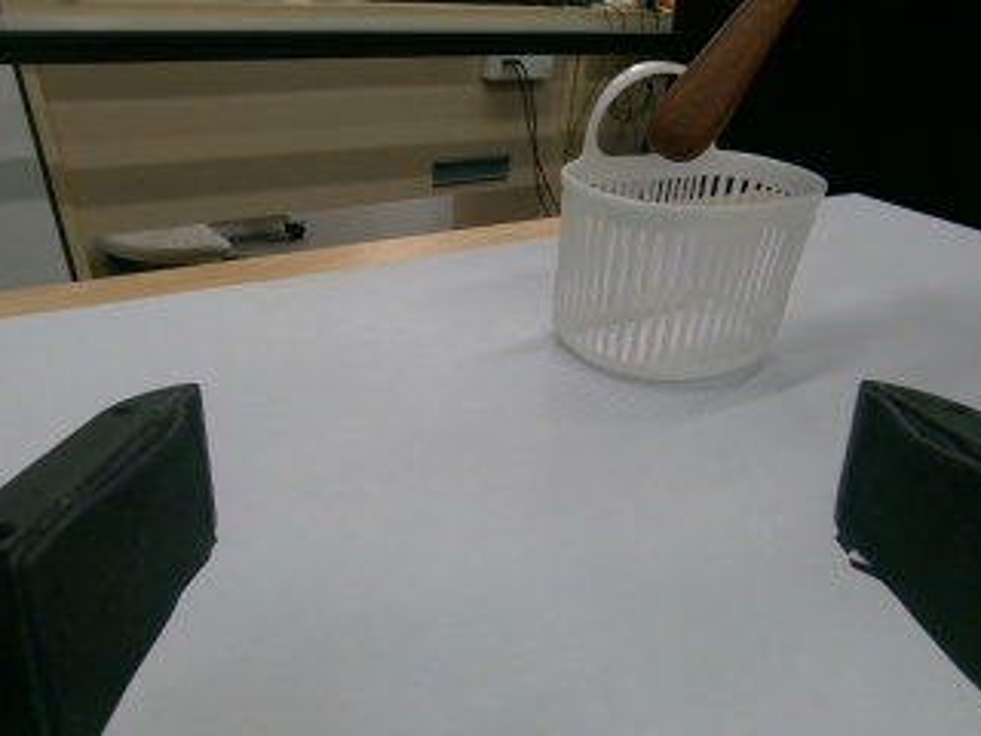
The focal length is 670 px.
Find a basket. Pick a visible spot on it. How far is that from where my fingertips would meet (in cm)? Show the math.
Where the fingertips would meet: pixel (508, 412), depth ~ 11.4 cm
Basket: pixel (682, 234), depth ~ 29.2 cm
Ahead = object depth - fingertip depth = 29.2 - 11.4 = 17.8 cm
Right of the fingertips ~ 9.1 cm
Down from the fingertips ~ -6.6 cm
Straight-line distance = sqrt(ahead**2 + right**2 + down**2) = sqrt(17.8**2 + 9.1**2 + (-6.6)**2) = 21.1 cm
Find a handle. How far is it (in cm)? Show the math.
Position in the image: (700, 99)
Edges: (698, 57), (746, 89)
Apparent size = sqrt((746 - 698)**2 + (89 - 57)**2) = 58 px
True size ~ 2.7 cm
Depth = focal length * true size / apparent size = 670 * 2.7 / 58 = 31.2 cm
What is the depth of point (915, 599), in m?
0.081
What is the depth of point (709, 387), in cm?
33.6
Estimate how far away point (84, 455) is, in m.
0.069
